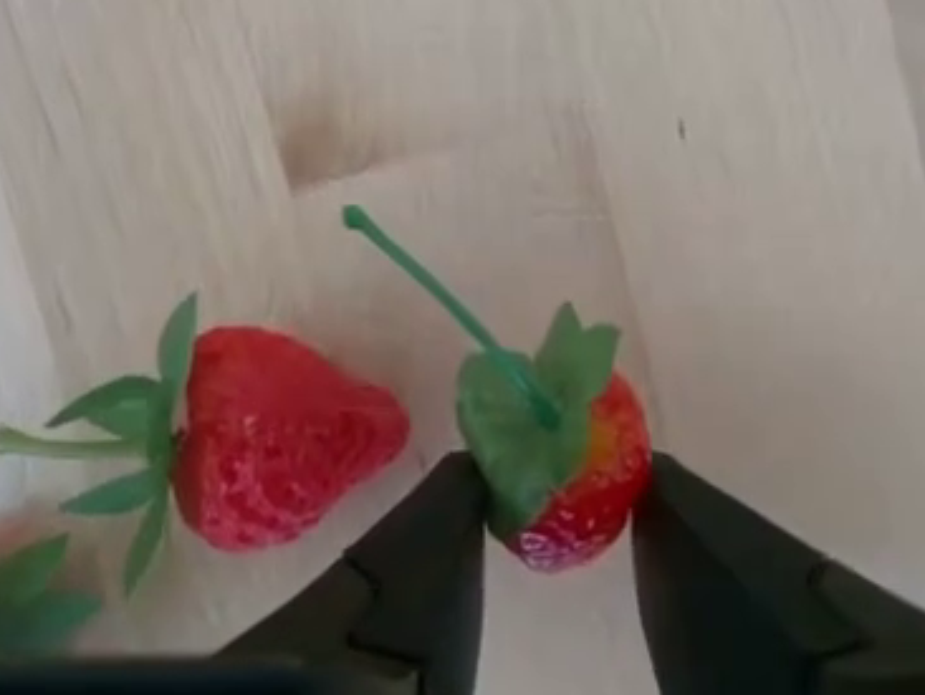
To aim the arm at the strawberry near (554,463), jog it 0 cm to the left and 1 cm up.
